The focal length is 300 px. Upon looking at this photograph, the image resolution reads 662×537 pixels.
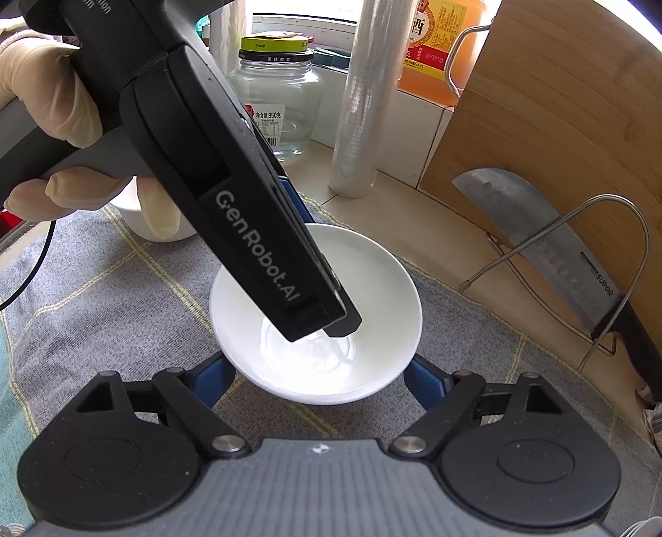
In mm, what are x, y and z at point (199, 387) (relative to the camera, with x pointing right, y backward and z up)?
(-45, -104, -39)

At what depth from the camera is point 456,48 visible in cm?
18.2

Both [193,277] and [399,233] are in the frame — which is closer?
[193,277]

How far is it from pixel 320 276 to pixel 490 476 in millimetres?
60

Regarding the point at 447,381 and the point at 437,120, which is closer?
the point at 447,381

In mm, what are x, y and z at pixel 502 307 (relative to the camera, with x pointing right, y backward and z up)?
(163, -239, -22)

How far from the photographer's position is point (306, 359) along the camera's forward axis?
158mm

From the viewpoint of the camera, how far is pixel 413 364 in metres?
0.126

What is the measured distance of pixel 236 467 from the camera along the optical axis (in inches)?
1.80

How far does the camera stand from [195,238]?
24.4 cm

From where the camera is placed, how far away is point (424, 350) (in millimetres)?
205

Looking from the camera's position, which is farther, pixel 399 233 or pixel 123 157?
pixel 399 233

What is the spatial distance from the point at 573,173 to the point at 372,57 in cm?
18.6

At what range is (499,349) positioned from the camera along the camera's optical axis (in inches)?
8.44

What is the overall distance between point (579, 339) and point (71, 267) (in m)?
0.488

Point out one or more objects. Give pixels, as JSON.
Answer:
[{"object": "glass jar", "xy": [277, 95]}]

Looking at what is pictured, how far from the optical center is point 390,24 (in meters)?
0.176

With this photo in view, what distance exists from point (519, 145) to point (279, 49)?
238 mm
